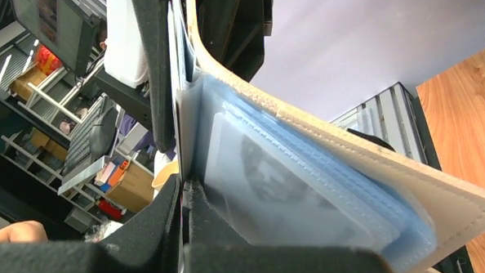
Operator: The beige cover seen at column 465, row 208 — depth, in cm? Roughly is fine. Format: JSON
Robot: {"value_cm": 8}
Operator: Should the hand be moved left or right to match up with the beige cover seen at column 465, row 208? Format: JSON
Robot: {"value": "right"}
